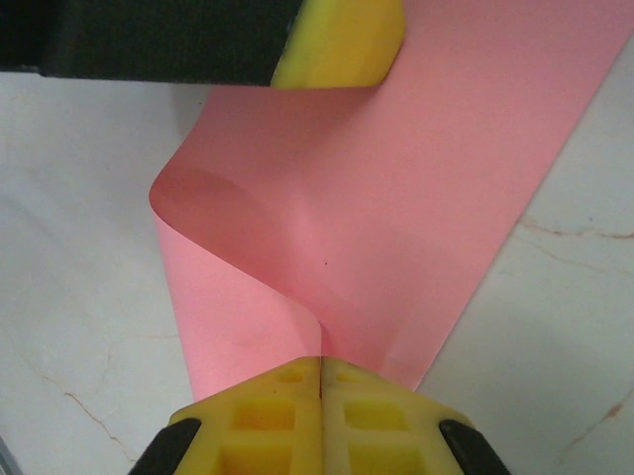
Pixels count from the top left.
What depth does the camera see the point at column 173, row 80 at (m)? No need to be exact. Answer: about 0.06 m
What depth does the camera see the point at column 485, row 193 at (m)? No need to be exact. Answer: about 0.09 m
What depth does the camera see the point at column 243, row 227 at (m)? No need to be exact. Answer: about 0.12 m
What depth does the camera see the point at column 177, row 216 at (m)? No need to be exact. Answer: about 0.13 m
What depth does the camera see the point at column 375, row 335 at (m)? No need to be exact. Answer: about 0.10 m
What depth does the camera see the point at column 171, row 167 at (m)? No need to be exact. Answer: about 0.14 m
